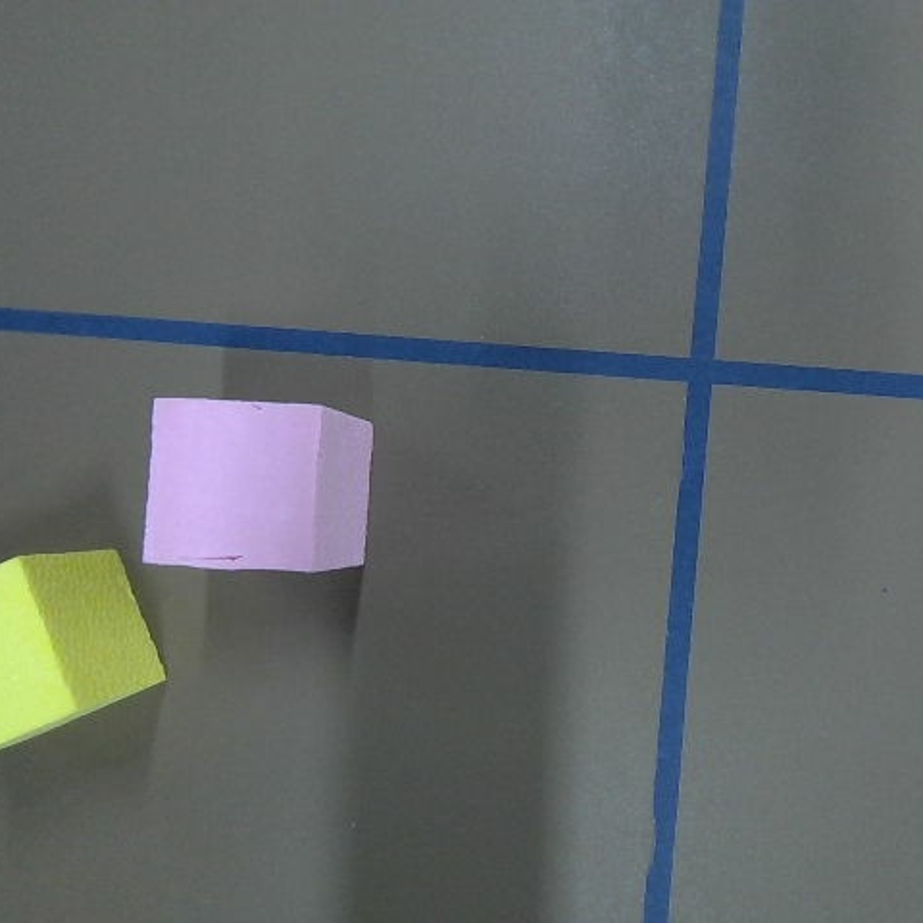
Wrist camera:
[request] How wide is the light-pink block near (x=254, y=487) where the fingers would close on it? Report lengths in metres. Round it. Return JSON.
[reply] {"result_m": 0.08}
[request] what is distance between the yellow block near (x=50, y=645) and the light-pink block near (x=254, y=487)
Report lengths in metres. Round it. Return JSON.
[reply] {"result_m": 0.09}
